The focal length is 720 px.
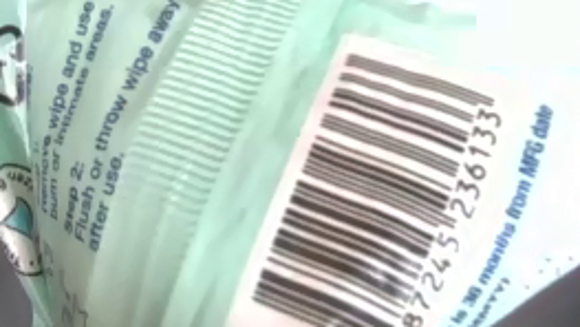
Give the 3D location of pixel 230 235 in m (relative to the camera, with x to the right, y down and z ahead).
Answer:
(-0.006, 0.007, 0.068)

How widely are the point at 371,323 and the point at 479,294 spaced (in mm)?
11

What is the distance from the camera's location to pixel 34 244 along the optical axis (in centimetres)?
7.9

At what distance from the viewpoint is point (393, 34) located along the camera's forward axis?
3.12 inches

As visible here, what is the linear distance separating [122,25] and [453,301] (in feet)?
0.146

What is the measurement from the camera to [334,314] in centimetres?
6.6

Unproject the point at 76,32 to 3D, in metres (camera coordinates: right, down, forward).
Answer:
(-0.025, -0.015, 0.080)

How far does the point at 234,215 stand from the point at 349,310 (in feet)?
0.043

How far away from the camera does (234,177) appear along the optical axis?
70 mm

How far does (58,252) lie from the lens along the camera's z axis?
73 millimetres

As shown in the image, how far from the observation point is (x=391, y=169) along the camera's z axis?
70mm

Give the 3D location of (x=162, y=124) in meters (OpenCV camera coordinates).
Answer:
(-0.013, -0.004, 0.073)

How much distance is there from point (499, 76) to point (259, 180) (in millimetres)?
28

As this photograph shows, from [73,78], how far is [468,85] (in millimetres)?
42

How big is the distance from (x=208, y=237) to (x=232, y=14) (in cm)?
2.6

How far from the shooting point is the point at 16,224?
7.9 cm

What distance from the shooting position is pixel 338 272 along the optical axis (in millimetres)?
67

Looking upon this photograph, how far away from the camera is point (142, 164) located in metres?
0.072
